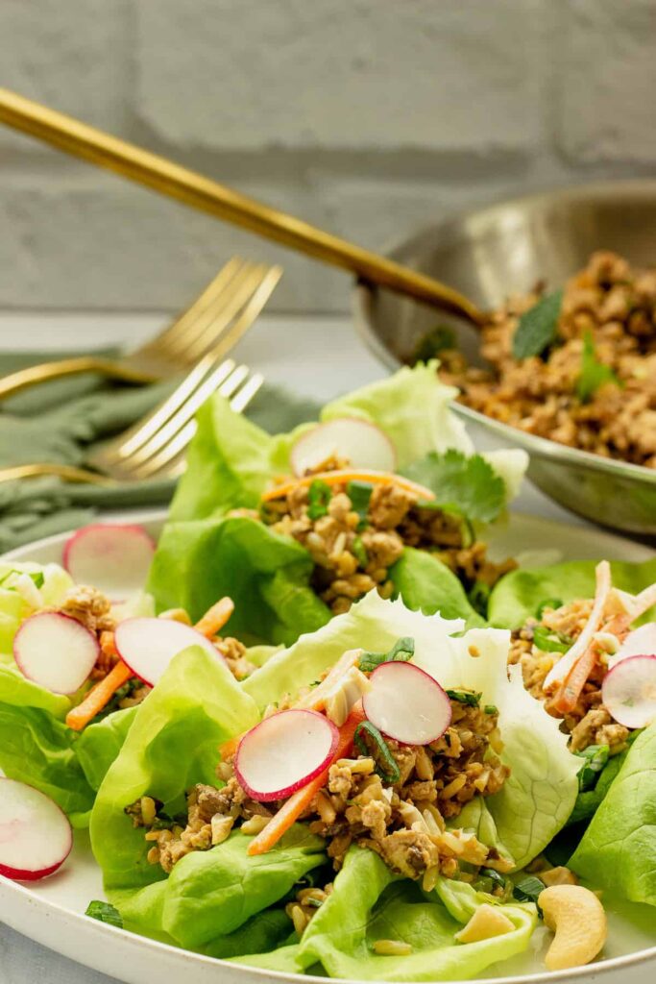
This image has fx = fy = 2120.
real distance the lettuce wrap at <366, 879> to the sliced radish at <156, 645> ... 11.5 cm
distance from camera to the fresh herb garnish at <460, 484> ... 73.8 cm
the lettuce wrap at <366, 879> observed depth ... 56.2 cm
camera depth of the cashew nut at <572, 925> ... 56.3 cm
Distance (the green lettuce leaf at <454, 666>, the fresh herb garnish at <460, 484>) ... 14.1 cm
